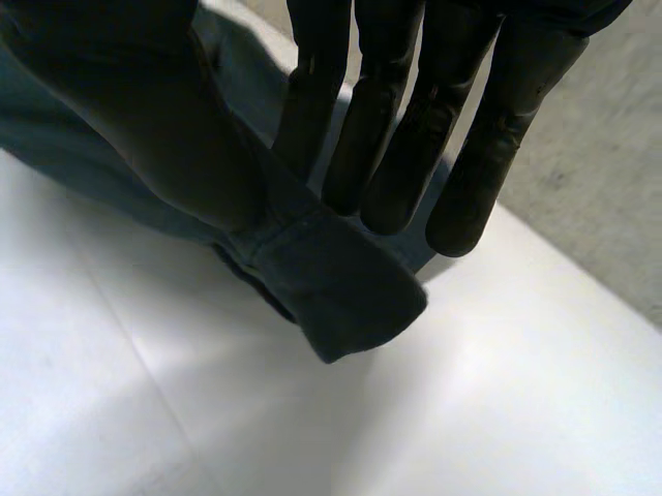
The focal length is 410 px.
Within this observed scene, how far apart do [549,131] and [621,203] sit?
12.6cm

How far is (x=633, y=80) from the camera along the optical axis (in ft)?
1.55

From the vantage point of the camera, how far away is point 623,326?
0.46 m

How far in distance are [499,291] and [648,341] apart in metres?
0.20

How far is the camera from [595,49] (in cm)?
49.0

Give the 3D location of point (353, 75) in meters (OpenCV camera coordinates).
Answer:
(0.046, -0.298, 0.717)

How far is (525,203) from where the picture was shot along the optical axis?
57.2 cm

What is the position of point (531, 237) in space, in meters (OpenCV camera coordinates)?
(0.276, -0.010, 0.550)

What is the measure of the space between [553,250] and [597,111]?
18.2 cm

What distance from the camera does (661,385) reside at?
1.293 feet

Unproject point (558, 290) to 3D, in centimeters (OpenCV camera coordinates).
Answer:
(26.7, 5.4, 46.8)

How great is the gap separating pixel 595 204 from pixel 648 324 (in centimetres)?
15.9

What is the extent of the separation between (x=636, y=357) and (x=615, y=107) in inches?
11.48

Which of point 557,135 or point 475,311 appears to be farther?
point 557,135

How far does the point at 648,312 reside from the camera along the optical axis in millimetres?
501

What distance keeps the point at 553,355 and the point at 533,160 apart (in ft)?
0.98

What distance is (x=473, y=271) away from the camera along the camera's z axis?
432 mm

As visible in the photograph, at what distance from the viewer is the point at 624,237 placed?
0.50 metres

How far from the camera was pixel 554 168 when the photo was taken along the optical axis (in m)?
0.54

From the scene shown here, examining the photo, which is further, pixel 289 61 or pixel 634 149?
pixel 289 61

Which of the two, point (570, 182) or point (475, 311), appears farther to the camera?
point (570, 182)
